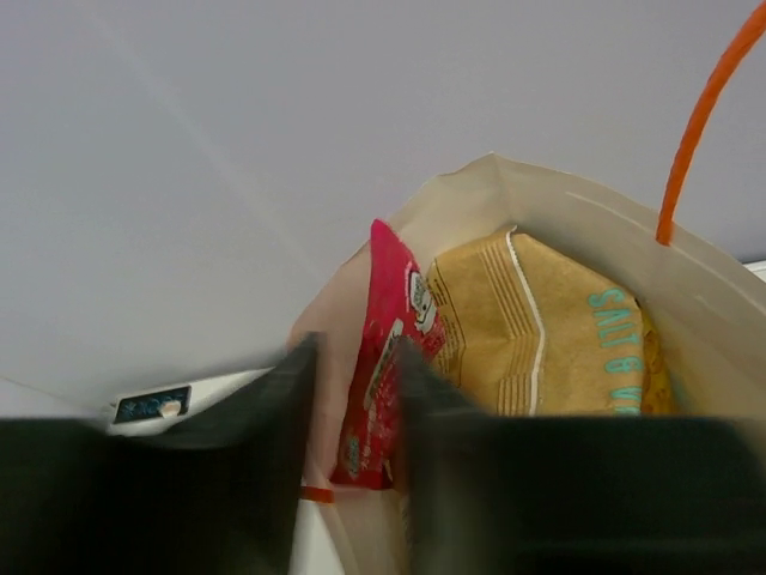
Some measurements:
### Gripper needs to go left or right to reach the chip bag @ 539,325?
Right.

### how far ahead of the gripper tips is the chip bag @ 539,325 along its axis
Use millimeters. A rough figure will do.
~23 mm.

